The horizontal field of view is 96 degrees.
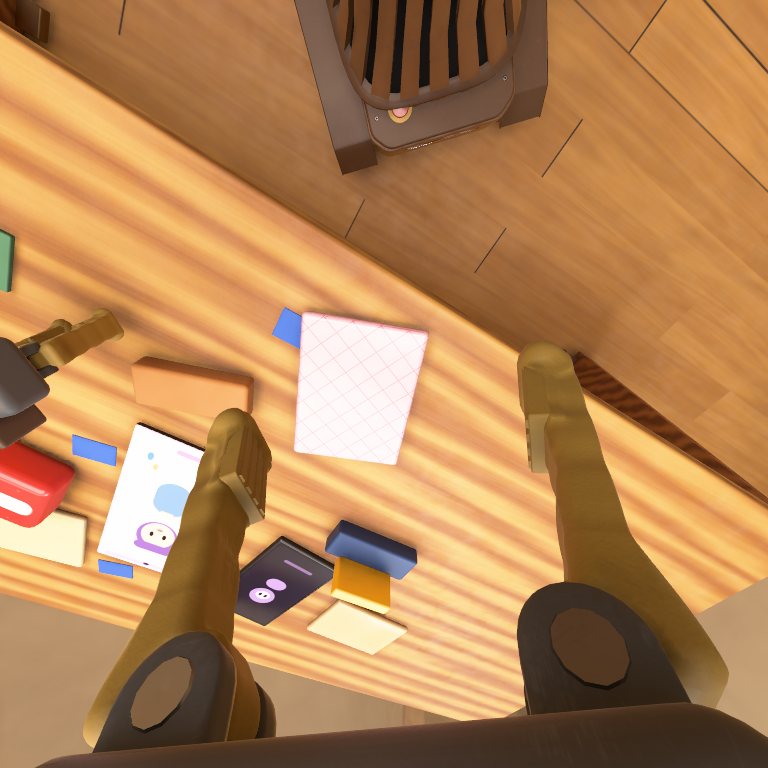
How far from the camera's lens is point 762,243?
95.8cm

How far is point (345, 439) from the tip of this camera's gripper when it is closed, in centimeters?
28.4

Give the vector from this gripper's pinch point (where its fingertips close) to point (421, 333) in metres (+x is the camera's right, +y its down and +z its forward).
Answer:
(0.038, -0.060, 0.211)

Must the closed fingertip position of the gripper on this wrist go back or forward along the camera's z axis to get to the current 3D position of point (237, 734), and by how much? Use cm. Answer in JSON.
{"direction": "back", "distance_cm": 7.9}

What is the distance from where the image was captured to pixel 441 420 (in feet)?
1.34

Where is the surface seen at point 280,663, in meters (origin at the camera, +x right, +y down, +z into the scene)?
(-0.210, 0.566, 0.694)

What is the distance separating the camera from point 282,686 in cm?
158.9

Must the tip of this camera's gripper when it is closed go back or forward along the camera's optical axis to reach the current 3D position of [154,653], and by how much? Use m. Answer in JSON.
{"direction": "back", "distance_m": 0.076}

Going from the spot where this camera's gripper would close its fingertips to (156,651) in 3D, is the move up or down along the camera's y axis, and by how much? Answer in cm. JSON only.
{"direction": "down", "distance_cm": 3.8}

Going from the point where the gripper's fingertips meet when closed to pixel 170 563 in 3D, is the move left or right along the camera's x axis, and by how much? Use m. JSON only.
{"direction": "left", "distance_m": 0.050}

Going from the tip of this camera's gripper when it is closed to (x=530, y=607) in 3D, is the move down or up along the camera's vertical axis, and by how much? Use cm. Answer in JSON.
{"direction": "down", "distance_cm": 2.5}

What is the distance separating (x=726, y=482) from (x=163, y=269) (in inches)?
28.41

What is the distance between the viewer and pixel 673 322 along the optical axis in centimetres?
106.9

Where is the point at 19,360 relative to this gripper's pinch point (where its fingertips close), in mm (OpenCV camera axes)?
(-246, -25, 95)

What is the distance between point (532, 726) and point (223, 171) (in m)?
0.37

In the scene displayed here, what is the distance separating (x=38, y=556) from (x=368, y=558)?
1.660 feet

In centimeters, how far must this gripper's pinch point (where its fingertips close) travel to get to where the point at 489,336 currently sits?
25.7

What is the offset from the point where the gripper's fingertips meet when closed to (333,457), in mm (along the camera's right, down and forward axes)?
(-65, 85, 303)

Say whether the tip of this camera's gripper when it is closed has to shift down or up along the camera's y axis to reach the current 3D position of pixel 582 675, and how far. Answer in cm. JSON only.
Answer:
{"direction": "down", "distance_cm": 2.8}

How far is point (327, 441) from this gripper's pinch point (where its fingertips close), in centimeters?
29.0
